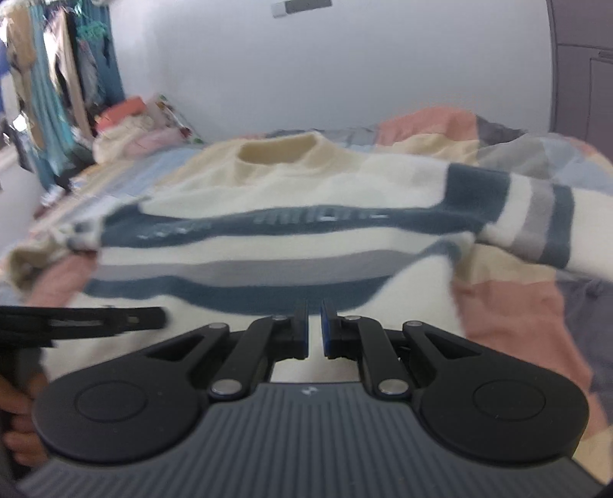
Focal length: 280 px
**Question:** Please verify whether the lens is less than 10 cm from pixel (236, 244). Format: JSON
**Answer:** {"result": false}

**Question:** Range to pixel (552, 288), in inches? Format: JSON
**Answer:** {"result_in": 7}

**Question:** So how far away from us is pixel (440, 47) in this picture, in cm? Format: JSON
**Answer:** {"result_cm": 113}

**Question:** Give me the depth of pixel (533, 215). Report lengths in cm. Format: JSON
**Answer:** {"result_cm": 25}

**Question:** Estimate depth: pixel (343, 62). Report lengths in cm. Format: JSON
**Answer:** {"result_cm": 136}

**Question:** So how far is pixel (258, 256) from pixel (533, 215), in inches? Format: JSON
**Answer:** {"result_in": 12}

